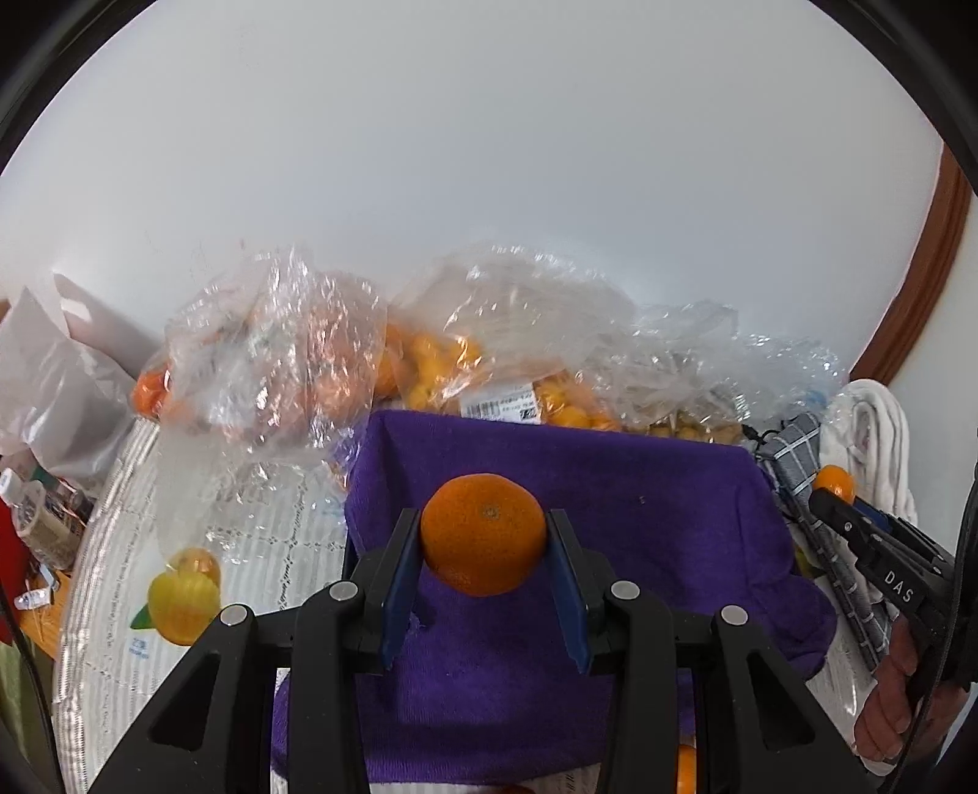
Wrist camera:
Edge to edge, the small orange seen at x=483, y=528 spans 37mm.
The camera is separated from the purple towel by 158mm.
